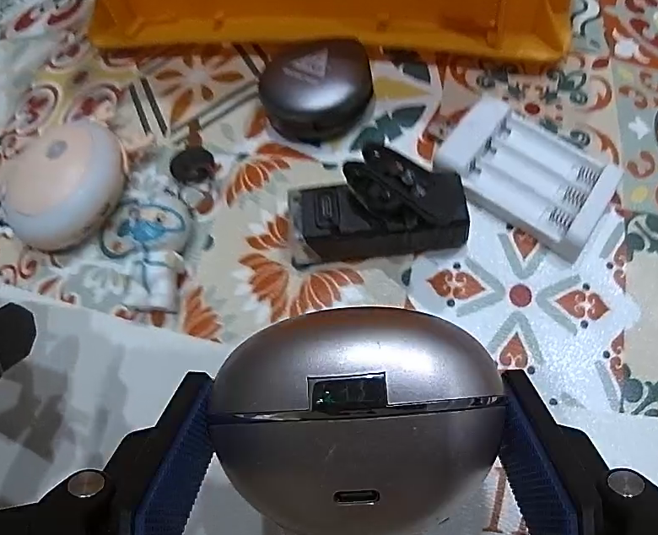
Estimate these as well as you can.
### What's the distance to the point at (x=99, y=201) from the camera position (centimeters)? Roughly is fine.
approximately 23 centimeters

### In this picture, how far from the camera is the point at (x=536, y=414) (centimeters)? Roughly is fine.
approximately 9 centimeters

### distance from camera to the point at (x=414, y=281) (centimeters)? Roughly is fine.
approximately 21 centimeters

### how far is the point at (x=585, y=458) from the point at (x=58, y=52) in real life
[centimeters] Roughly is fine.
approximately 39 centimeters

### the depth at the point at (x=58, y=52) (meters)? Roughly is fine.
approximately 0.32 meters

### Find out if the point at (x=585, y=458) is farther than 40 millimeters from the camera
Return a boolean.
true

